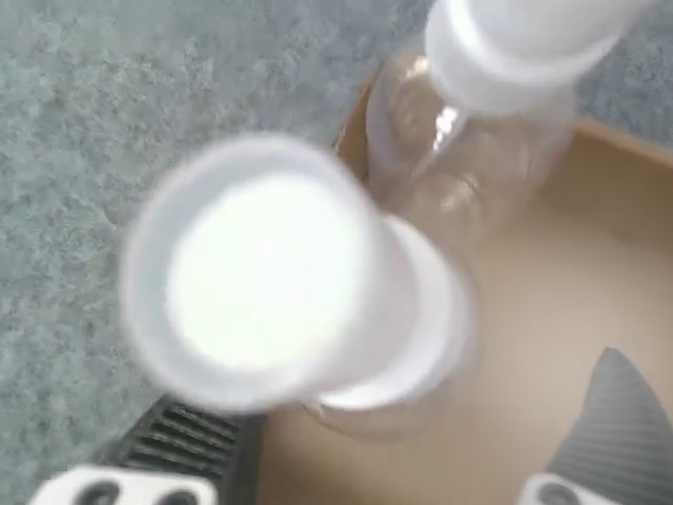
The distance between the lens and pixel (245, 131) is 209mm.
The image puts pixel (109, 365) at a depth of 185mm.
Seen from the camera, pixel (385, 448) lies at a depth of 172mm.
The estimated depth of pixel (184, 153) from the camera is 207mm.
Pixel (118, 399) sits 182mm from the camera.
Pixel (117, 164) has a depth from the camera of 210mm.
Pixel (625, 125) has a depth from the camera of 198mm.
